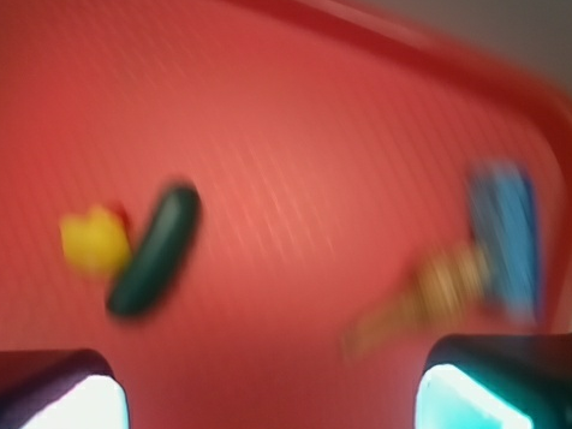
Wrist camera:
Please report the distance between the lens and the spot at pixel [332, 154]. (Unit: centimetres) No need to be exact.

22 cm.

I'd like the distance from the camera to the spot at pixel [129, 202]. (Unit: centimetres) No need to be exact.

21 cm.

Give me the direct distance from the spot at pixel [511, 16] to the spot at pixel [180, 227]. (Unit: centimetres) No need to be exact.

23 cm.

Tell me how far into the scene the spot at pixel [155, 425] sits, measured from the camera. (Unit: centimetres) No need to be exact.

20 cm.

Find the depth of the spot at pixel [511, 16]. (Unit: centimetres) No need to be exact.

24 cm.

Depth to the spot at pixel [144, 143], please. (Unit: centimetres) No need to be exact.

21 cm.

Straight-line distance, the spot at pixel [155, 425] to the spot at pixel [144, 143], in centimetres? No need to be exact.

15 cm.

